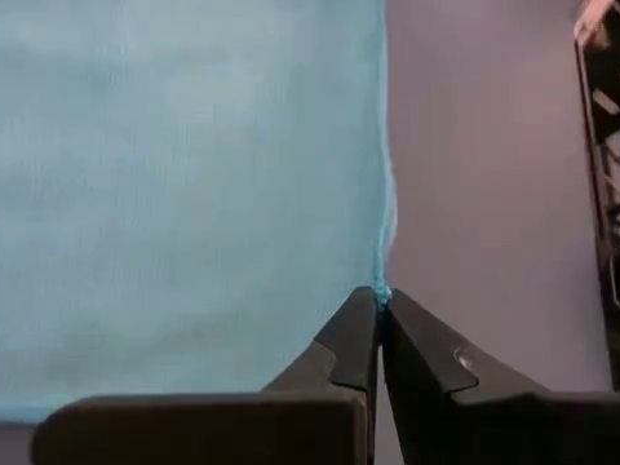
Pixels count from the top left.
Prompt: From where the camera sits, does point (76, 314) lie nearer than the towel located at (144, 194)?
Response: Yes.

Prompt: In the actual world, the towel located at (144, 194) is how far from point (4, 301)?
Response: Roughly 5.5cm.

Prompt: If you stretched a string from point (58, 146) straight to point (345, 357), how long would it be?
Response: Roughly 13.8cm.

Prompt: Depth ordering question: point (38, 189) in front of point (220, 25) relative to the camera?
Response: Yes.

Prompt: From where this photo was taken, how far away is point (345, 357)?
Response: Roughly 6.8cm.

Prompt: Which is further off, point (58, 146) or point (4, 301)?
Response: Point (58, 146).

